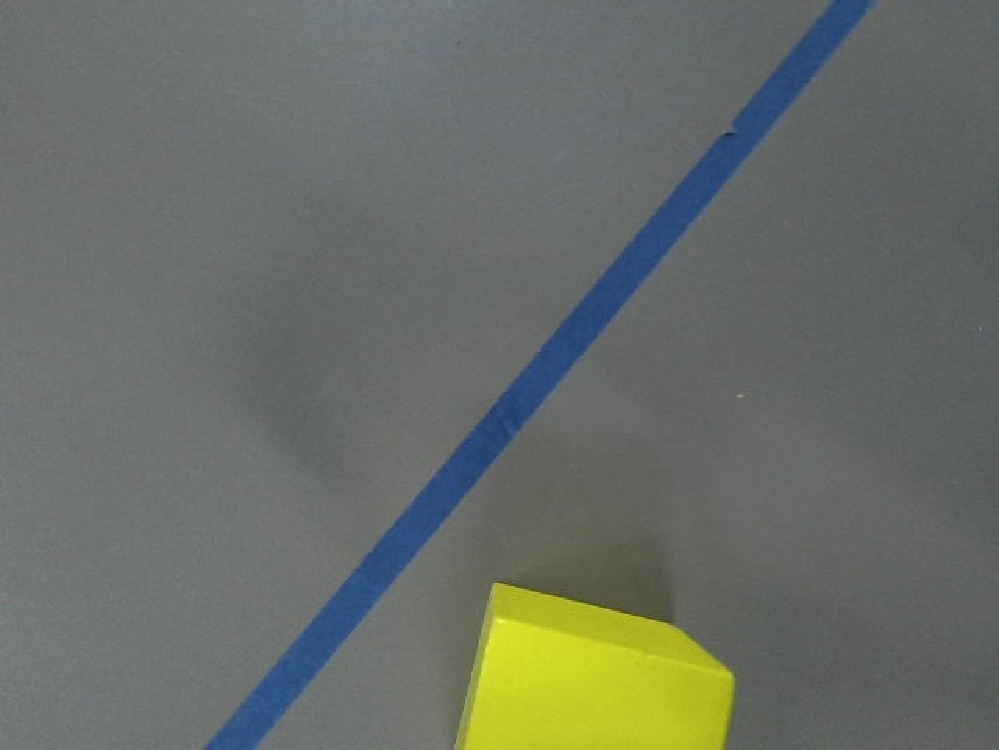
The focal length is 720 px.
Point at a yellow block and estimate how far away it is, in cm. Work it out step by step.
Location: (570, 675)
Edges: (475, 665), (726, 723)
Size in the image = √((726 − 475)² + (723 − 665)²) = 258 px
Real size ≈ 5.2 cm
Distance from the camera = focal length × real size / size in the image = 720 × 5.2 / 258 = 14.5 cm
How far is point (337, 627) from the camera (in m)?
0.195
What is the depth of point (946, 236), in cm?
21.2
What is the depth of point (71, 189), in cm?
20.8
